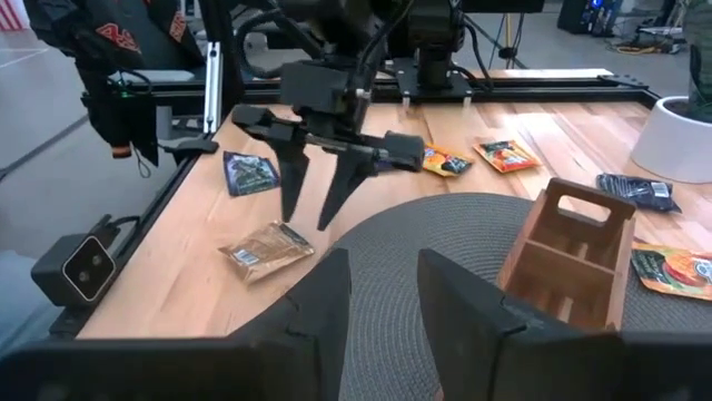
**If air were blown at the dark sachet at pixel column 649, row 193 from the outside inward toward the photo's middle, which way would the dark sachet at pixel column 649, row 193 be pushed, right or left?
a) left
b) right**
a)

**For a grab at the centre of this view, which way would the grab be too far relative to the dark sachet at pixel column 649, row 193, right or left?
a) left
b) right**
a)

